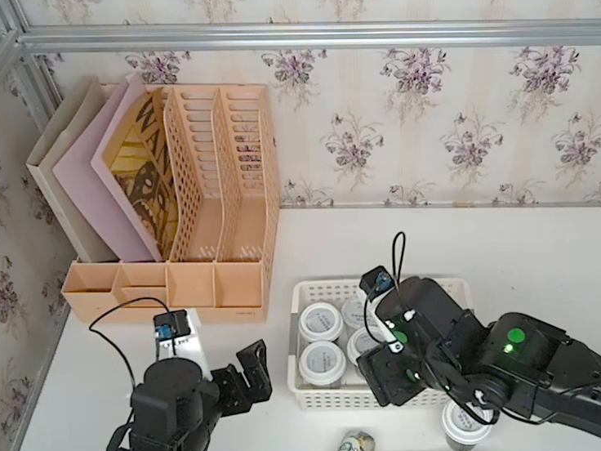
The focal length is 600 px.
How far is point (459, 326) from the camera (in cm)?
56.2
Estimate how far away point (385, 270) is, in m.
0.68
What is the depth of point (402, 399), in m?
0.67
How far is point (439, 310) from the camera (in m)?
0.56
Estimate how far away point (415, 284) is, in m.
0.58
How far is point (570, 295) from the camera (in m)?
1.09
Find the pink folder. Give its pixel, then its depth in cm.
(104, 206), 93.6 cm
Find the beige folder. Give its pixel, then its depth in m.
(82, 233), 0.963 m
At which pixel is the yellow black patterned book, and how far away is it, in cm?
(153, 203), 103.3 cm
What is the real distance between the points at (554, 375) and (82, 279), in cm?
85.2
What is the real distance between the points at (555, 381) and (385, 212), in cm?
80.3
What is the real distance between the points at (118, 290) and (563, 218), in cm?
86.9
